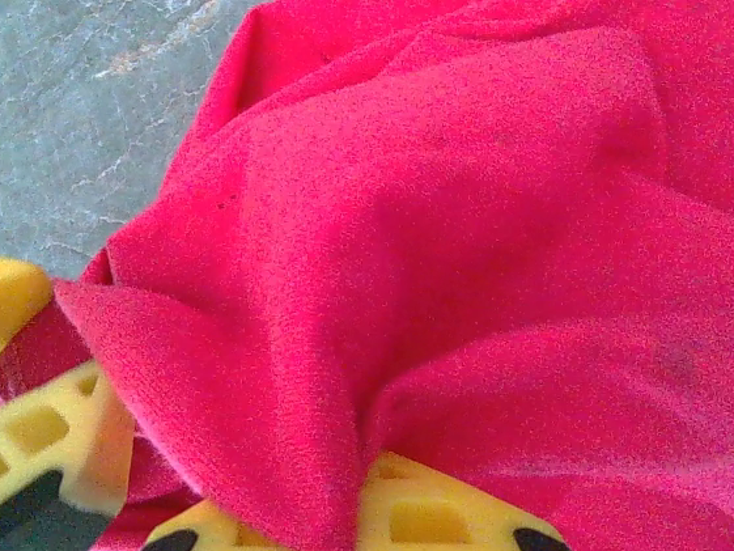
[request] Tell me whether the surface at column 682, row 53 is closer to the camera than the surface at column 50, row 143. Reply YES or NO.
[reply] YES
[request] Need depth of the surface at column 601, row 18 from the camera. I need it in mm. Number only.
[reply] 143
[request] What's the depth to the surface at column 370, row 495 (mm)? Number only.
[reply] 72
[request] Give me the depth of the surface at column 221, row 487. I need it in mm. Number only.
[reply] 71
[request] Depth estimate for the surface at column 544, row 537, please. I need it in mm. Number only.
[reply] 62
